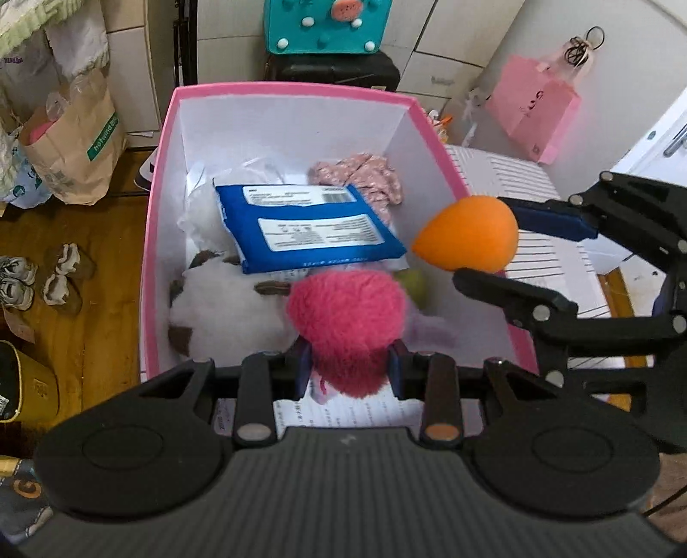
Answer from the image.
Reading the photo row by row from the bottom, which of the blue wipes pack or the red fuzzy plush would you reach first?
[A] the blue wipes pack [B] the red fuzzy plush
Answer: B
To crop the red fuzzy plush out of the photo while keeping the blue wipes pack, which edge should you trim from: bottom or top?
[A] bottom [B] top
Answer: A
